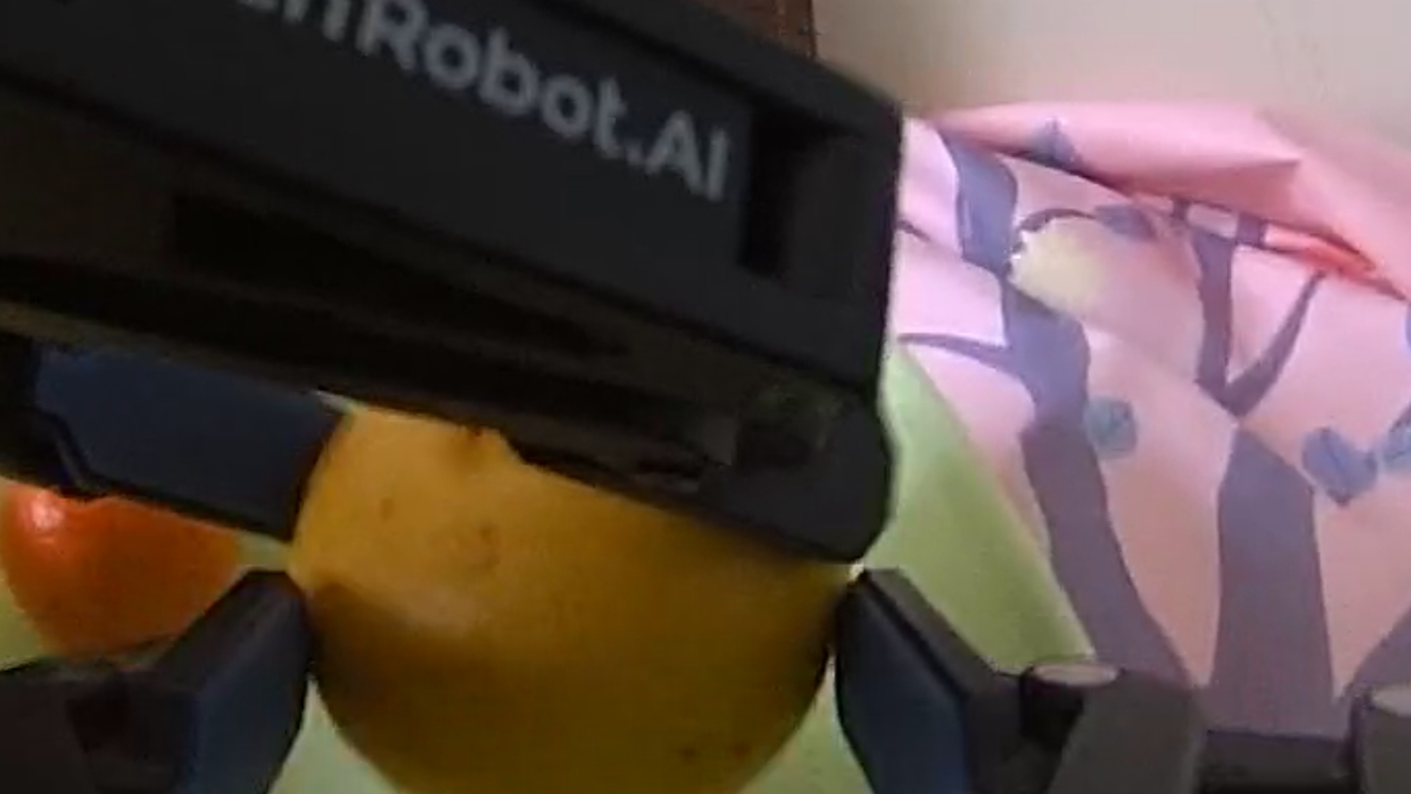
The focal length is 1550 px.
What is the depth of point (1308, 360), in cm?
34.8
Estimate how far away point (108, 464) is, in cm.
16.3
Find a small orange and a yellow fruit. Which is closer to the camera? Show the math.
Small orange: at (110, 575), depth ≈ 22.9 cm
Yellow fruit: at (536, 650), depth ≈ 12.1 cm
Compare the depths: 12.1 < 22.9
Closer: yellow fruit
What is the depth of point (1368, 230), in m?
0.36
